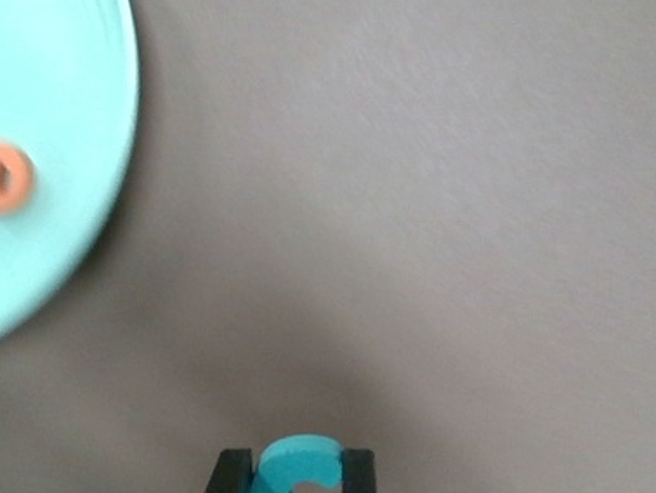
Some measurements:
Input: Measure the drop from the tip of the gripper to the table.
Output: 3.1 inches
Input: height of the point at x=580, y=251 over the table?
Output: 0.0 inches
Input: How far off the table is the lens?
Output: 9.5 inches
